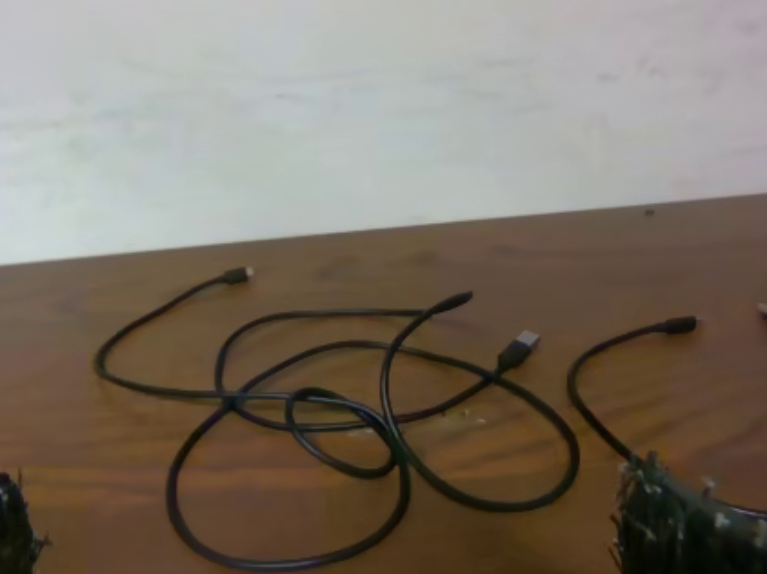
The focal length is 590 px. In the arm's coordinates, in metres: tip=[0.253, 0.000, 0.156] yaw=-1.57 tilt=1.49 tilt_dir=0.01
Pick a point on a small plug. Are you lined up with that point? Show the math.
Small plug: at (515, 353)
Where the gripper would land, going straight down: below the picture
Offset right in the picture ≈ 0.115 m
Offset up in the picture ≈ 0.265 m
Picture right, in the arm's axes = (cos(yaw), sin(yaw)) = (cos(-1.57), sin(-1.57)) = (0.001, -1.000)
Picture up, in the arm's axes = (-sin(yaw), cos(yaw)) = (1.000, 0.001)
Move = offset right × picture right + offset up × picture up = 0.115 × (0.001, -1.000) + 0.265 × (1.000, 0.001) = (0.265, -0.115) m
Goal = tip + move = (0.253, 0.000) + (0.265, -0.115) = (0.518, -0.115) m
Distance to move = √(0.265² + (-0.115)²) = 0.289 m
Lined up (within 0.02 m)? 0.289 ≥ 0.02, so no
